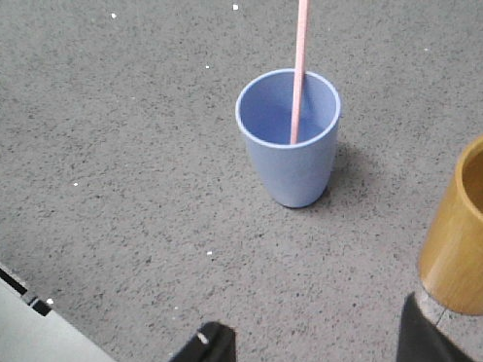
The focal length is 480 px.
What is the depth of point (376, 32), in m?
0.55
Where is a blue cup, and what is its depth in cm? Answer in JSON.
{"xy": [294, 170], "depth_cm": 36.6}
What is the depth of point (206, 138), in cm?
48.5
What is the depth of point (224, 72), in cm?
53.1
